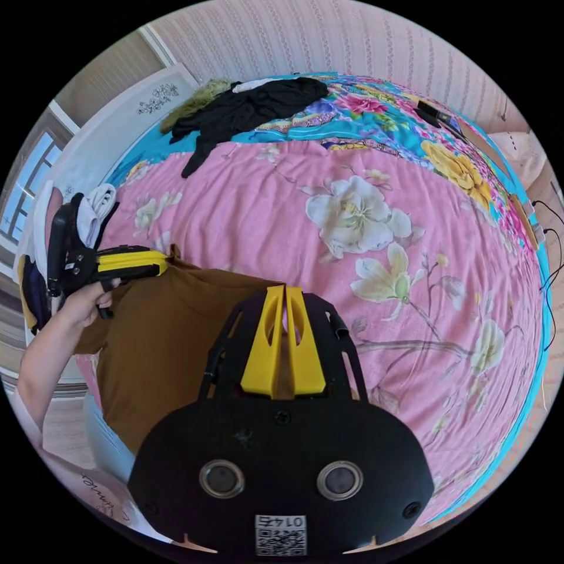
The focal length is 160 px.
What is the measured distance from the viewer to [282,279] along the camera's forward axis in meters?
0.179

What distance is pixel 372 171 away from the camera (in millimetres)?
185

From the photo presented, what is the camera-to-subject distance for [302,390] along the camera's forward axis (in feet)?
0.190

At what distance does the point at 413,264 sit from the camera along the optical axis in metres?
0.146

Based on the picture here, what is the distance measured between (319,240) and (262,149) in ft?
0.807

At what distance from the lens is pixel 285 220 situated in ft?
0.626

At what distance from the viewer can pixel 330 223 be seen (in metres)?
0.177

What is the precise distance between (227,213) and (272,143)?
20.4cm

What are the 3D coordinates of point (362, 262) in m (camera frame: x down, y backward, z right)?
(-0.026, -0.159, 0.085)

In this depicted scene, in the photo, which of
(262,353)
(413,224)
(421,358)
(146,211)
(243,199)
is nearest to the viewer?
(262,353)

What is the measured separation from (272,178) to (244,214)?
72 mm

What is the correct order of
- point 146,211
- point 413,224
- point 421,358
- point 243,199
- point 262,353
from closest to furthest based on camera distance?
point 262,353 → point 421,358 → point 413,224 → point 243,199 → point 146,211

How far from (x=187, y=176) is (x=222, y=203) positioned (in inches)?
6.29

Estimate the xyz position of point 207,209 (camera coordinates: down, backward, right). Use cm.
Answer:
(-11.9, -22.1, -11.3)

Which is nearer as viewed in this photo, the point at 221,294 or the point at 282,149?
the point at 221,294

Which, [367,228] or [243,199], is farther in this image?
[243,199]

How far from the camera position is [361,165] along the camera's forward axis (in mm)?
191

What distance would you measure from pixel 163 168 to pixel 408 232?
569 mm

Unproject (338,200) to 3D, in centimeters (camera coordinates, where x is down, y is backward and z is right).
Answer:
(-10.7, -17.9, 7.0)

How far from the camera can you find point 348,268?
16.2cm

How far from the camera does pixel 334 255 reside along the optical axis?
0.552ft

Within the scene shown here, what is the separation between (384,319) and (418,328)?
4.2cm

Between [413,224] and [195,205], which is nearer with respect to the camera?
[413,224]
